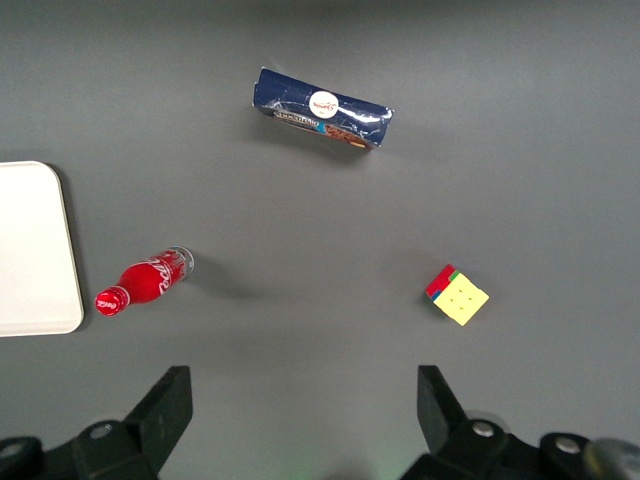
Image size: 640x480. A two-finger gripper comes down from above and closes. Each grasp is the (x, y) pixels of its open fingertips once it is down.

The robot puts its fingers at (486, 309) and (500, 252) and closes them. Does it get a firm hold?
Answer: No

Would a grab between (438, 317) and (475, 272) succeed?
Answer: Yes

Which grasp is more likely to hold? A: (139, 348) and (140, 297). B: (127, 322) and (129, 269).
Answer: B

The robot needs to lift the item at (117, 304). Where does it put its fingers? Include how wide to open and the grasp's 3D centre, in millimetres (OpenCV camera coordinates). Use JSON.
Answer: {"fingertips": [[91, 292], [150, 304]], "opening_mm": 69, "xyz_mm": [-233, 66, 438]}

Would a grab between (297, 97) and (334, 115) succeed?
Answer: No

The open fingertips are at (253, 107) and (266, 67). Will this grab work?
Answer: No

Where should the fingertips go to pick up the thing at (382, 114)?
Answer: [[315, 131], [330, 85]]

